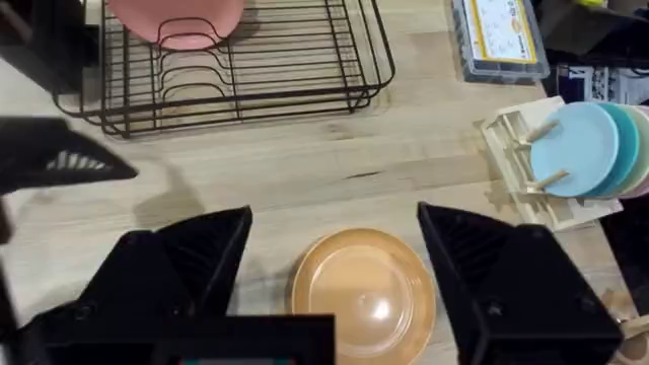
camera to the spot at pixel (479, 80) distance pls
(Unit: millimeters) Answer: 607 millimeters
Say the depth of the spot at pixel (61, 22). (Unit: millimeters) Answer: 449 millimeters
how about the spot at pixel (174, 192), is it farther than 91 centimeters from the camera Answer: No
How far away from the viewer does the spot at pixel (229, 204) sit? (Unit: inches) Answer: 19.3 inches
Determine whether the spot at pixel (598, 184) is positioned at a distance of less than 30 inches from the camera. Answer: Yes
